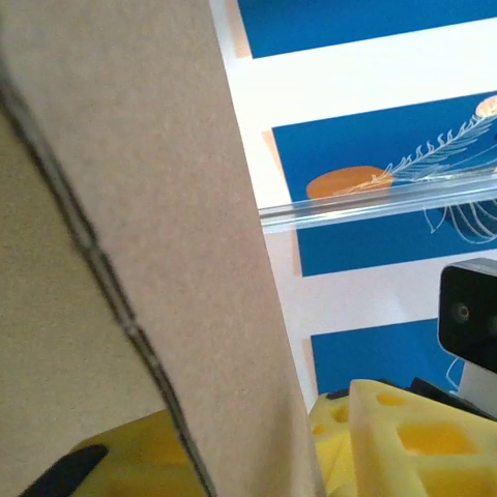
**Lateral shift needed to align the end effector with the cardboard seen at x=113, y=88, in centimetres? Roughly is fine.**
Just about 2 centimetres left.

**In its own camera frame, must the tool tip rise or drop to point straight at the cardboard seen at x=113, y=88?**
It's up.

